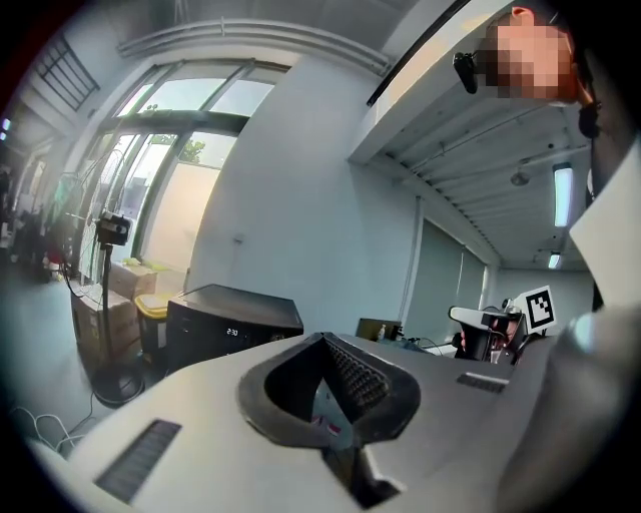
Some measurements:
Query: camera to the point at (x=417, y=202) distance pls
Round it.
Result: It's about 1.9m away.
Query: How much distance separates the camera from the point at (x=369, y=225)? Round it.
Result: Roughly 1.6m.
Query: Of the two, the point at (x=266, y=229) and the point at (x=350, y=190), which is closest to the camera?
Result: It looks like the point at (x=266, y=229) is nearer.
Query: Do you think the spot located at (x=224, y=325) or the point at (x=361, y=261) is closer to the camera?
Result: The spot located at (x=224, y=325) is closest.
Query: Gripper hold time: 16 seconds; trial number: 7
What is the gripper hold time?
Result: 16 seconds
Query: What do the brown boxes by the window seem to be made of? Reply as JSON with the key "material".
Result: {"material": "cardboard"}
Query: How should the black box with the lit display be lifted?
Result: With both hands, keeping it level
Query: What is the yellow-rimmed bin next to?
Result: The brown cardboard boxes
